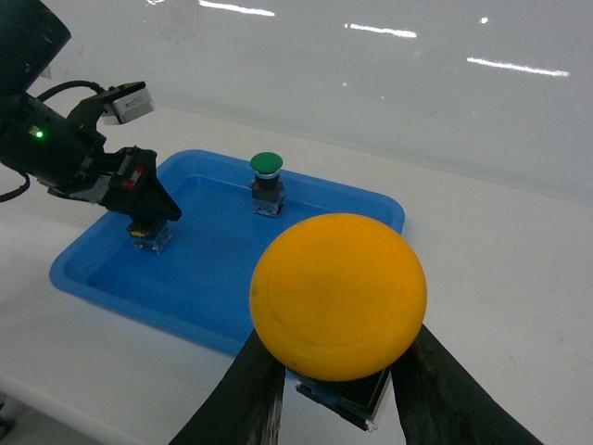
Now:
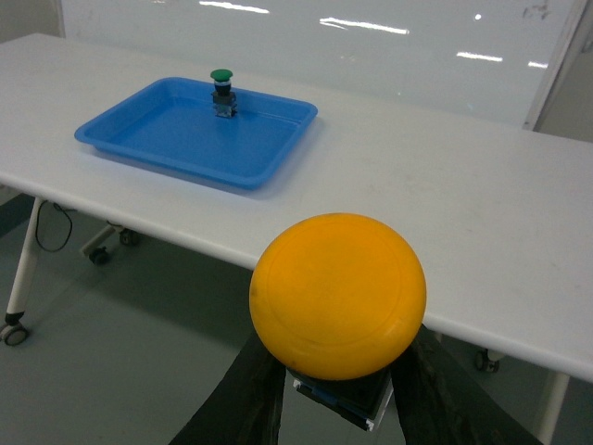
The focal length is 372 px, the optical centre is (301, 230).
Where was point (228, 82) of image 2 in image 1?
[275, 174]
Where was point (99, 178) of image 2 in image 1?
[86, 349]
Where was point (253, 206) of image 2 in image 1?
hidden
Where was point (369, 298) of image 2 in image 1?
moved
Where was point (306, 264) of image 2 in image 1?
moved
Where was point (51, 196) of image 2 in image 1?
[4, 394]
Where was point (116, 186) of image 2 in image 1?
[112, 369]
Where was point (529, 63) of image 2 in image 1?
out of view
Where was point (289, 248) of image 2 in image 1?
moved
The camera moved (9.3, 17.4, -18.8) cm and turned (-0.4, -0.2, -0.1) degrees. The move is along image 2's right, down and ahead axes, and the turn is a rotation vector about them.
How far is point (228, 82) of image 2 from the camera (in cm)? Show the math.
In image 1: (275, 174)
Lens distortion: small
Without the rotation = (275, 174) rotated by (0.4, 0.2, 0.1) degrees = (276, 171)
Disparity in y = 171 - 82 = 89 px
Pixels from centre = 171 - 230 = -59 px
Depth = (focal length * move down - pixels from centre * move ahead) / disparity = (372 * 17.4 - (-59) * (-18.8)) / 89 = (6472.8 - 1109.2) / 89 = 5363.6 / 89 = 60.3 cm
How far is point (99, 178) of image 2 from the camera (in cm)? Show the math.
In image 1: (86, 349)
Lens distortion: small
Without the rotation = (86, 349) rotated by (0.4, 0.2, 0.1) degrees = (88, 346)
Disparity in y = 346 - 178 = 168 px
Pixels from centre = 346 - 230 = 116 px
Depth = (focal length * move down - pixels from centre * move ahead) / disparity = (372 * 17.4 - 116 * (-18.8)) / 168 = (6472.8 - (-2180.8)) / 168 = 8653.6 / 168 = 51.5 cm
